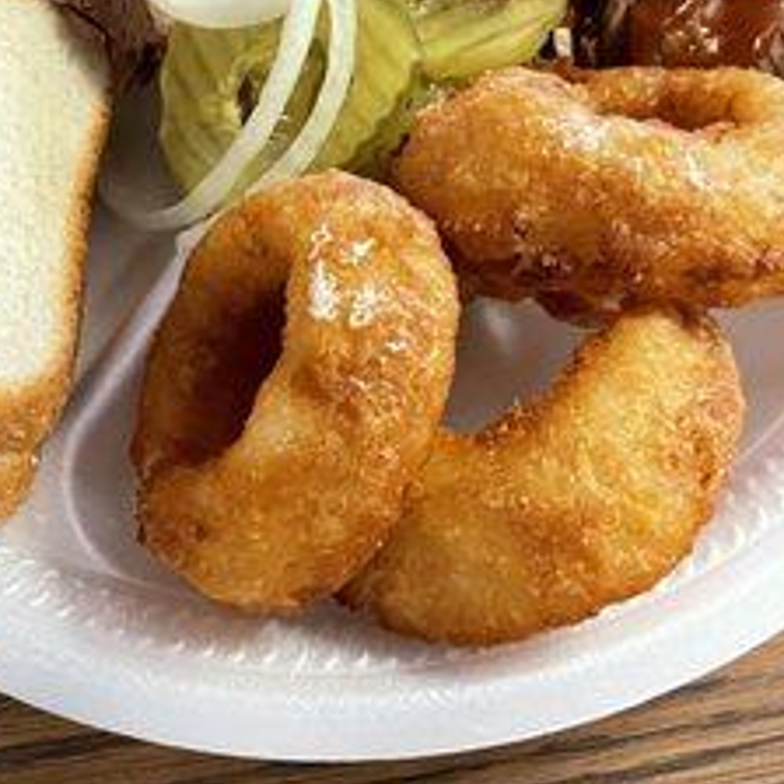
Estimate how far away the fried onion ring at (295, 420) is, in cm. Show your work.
Endpoints: (292, 179), (290, 611)
True size: about 7.5 cm
Size in pixels = sqrt((292 - 290)^2 + (611 - 179)^2) = 432 px
Focal length: about 1680 px
Depth = focal length * true size / size in pixels = 1680 * 7.5 / 432 = 29.2 cm
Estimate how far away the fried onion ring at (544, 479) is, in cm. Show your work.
Endpoints: (345, 601), (729, 343)
True size: about 8.0 cm
Size in pixels = sqrt((729 - 345)^2 + (601 - 343)^2) = 463 px
Depth = focal length * true size / size in pixels = 1680 * 8.0 / 463 = 29.0 cm
